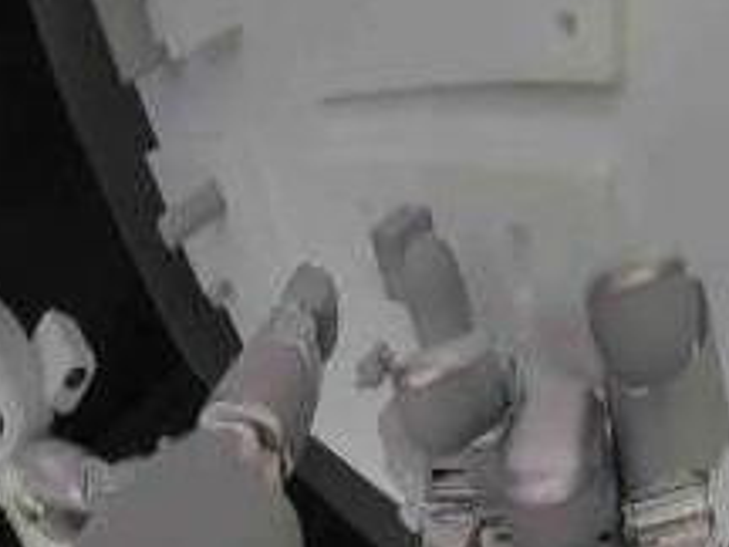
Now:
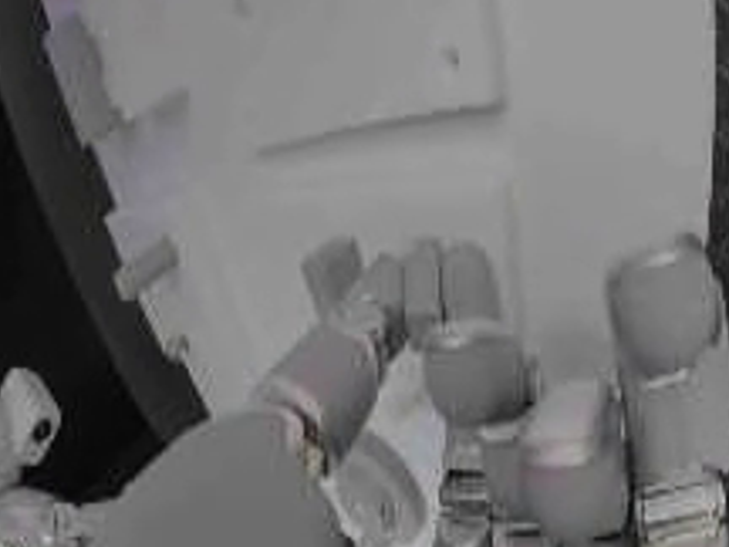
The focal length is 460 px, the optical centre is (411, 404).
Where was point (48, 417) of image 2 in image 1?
[83, 365]
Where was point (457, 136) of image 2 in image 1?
[560, 109]
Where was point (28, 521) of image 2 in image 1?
[58, 474]
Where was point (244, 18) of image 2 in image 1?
out of view
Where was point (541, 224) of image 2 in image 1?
[647, 220]
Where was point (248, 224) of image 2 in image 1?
[306, 176]
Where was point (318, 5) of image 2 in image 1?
out of view
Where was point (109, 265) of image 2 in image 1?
[150, 206]
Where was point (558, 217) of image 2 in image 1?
[668, 216]
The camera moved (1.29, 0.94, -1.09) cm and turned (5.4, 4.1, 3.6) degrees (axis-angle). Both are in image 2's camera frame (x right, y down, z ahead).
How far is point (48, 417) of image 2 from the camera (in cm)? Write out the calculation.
In image 1: (83, 365)
Lens distortion: too large to triangulate
Depth ≈ 26.2 cm
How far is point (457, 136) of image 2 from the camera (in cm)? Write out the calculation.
In image 1: (560, 109)
Lens distortion: too large to triangulate
Depth ≈ 11.7 cm
